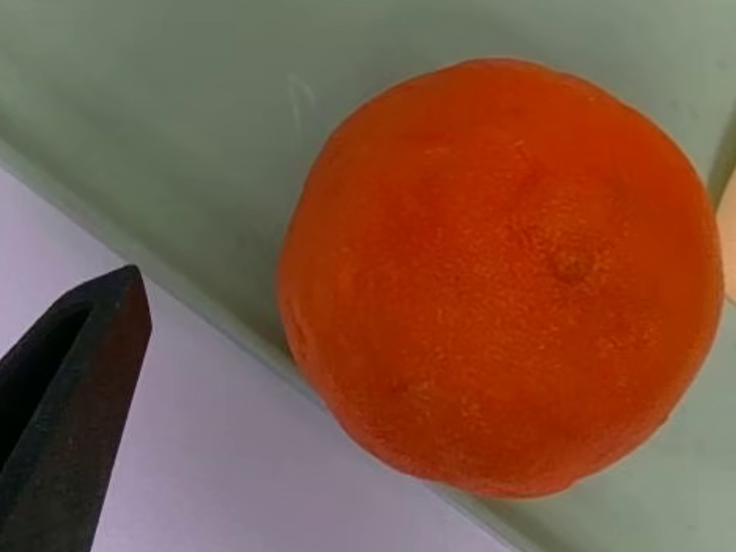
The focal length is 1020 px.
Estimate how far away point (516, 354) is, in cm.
14.4
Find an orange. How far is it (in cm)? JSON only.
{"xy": [502, 260], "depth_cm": 14.2}
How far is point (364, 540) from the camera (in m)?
0.220
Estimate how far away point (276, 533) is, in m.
0.218
